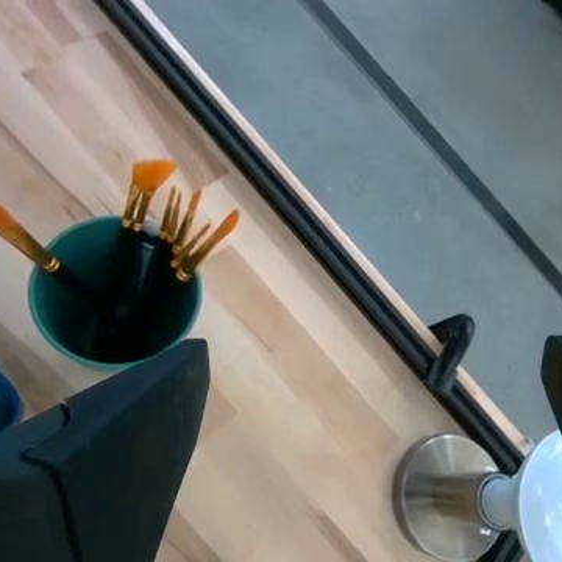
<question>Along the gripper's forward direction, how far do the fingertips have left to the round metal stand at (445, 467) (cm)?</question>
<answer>24.9</answer>
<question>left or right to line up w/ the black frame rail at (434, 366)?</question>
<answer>right</answer>
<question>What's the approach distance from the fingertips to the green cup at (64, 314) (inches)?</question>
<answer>6.7</answer>
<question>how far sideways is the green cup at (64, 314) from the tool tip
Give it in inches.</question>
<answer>left 6.7</answer>
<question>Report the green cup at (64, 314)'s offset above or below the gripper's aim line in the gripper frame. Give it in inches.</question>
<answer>down 2.7</answer>
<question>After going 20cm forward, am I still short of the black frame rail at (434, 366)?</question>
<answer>Yes</answer>
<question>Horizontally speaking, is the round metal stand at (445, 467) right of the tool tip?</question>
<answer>Yes</answer>
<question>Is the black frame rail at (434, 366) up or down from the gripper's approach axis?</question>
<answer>down</answer>
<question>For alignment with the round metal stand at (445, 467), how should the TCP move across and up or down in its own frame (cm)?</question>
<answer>right 7.6, down 24.5</answer>
